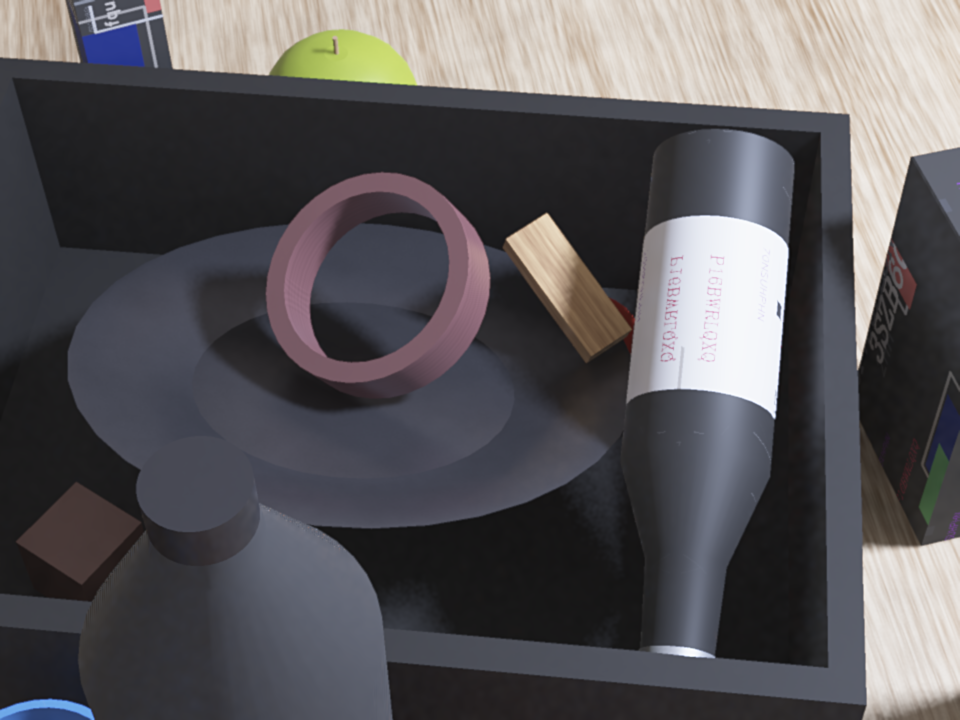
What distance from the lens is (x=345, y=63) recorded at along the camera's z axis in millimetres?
910

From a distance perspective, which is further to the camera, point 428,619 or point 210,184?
point 210,184

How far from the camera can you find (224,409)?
75.2 cm

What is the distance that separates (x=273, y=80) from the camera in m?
0.84

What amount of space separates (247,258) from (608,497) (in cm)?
20.1

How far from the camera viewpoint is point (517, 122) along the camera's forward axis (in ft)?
2.71

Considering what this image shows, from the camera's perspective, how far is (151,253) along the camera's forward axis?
927mm

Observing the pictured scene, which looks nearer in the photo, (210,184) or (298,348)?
(298,348)

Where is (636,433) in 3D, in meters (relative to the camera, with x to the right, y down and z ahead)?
(0.062, 0.029, 0.714)

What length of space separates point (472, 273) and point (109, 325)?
0.16 m

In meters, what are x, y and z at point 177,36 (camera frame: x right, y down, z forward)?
(-0.174, -0.186, 1.038)

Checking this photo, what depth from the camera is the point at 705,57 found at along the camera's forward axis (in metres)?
1.02

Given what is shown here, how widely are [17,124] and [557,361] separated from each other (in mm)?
283

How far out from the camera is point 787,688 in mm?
637

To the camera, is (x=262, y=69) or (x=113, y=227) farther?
(x=262, y=69)

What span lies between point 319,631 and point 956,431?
1.159ft

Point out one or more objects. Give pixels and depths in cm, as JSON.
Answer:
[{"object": "bottle", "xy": [704, 371], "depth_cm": 70.8}, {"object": "plate", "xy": [319, 437], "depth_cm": 74.1}]

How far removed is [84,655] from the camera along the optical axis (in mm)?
515
